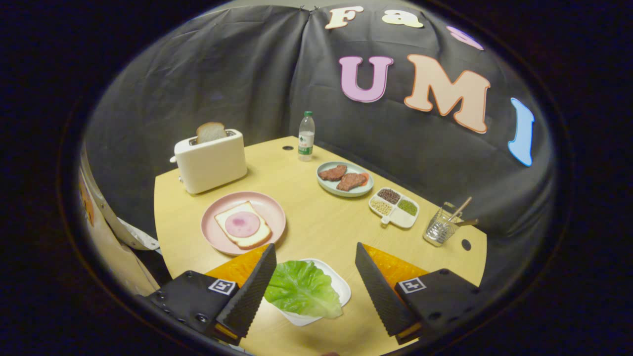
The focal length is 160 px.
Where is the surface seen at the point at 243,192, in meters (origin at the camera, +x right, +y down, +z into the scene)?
(-0.208, 0.024, 0.400)

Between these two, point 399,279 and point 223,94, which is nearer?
point 399,279

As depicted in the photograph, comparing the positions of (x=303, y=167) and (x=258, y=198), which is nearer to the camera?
(x=258, y=198)

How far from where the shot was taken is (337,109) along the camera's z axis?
0.755 metres

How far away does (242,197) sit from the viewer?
400mm

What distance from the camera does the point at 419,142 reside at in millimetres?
554

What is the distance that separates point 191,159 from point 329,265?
1.476 ft

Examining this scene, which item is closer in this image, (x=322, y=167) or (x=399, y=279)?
(x=399, y=279)

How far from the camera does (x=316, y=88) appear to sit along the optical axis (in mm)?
769

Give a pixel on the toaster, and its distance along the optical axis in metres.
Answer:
(210, 160), 0.374 metres

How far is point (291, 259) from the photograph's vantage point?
0.974 feet

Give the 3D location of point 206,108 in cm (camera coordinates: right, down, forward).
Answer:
(-61.4, -46.9, 61.7)

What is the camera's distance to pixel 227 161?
0.422m

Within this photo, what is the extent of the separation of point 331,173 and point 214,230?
42.4 cm

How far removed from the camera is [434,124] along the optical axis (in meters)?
0.476

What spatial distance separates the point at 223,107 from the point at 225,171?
0.566m

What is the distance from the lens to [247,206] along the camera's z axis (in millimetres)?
364

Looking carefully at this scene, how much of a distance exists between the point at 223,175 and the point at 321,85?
28.86 inches
